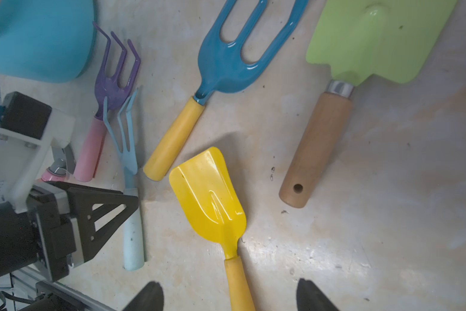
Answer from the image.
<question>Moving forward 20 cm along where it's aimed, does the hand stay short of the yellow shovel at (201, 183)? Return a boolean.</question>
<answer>false</answer>
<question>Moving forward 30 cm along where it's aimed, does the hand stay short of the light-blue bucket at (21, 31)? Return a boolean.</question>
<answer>false</answer>
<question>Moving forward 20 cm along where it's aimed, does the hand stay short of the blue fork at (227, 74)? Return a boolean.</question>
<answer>false</answer>
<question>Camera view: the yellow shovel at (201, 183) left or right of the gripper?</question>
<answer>left</answer>
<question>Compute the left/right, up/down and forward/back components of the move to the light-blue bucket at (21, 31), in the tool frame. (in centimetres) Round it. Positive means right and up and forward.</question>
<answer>[-22, 11, 19]</answer>
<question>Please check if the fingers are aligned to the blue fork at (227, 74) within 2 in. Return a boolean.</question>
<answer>false</answer>
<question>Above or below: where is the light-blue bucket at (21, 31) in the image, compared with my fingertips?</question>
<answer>above</answer>
